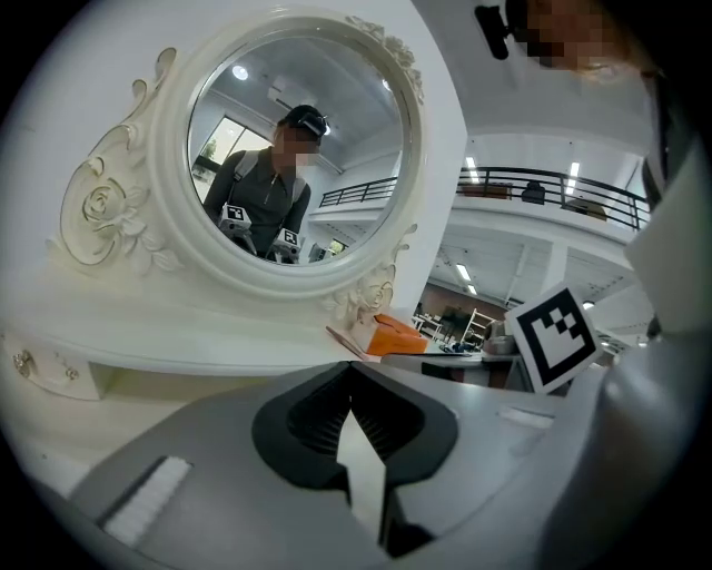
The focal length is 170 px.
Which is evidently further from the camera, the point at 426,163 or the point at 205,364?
the point at 426,163

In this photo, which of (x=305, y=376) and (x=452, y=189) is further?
(x=452, y=189)

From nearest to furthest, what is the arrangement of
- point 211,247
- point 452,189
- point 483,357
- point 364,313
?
point 483,357
point 211,247
point 364,313
point 452,189

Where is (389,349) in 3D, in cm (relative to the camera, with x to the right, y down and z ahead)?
(7.6, 13.0, 31.7)

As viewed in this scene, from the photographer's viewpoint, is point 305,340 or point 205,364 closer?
point 205,364

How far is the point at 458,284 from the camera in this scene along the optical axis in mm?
4822

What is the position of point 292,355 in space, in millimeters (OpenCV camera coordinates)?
(-80, 97, 209)

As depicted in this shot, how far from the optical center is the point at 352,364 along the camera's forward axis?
0.101 m

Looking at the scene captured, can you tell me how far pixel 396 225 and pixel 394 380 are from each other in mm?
365

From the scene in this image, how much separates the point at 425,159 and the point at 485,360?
49.2 centimetres

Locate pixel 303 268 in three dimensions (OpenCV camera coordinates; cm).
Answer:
(-8.3, -2.5, 28.3)

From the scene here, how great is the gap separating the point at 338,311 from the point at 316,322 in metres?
0.055

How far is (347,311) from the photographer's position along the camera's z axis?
0.374 m

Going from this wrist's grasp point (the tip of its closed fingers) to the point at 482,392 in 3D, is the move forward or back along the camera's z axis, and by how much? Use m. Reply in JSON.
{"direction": "back", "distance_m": 0.054}

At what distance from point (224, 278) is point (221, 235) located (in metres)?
0.058

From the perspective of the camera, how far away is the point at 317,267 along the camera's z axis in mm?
302

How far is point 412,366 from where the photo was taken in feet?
0.462

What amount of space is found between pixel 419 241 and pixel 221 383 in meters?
0.576

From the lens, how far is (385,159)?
4.159 meters

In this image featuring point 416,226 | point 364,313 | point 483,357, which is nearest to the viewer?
point 483,357

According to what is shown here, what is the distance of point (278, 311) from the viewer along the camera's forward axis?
0.271 meters

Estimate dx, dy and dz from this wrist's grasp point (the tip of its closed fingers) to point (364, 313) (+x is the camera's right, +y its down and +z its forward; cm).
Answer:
(2.1, 1.4, 26.4)

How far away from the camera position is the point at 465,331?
487.4 centimetres

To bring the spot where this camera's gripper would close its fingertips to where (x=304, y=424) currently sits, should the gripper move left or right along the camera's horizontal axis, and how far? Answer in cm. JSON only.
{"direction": "left", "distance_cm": 2.8}

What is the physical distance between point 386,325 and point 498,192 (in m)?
3.314

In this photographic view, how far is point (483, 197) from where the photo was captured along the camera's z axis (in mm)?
2212

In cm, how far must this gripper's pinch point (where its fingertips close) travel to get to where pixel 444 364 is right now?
7.2
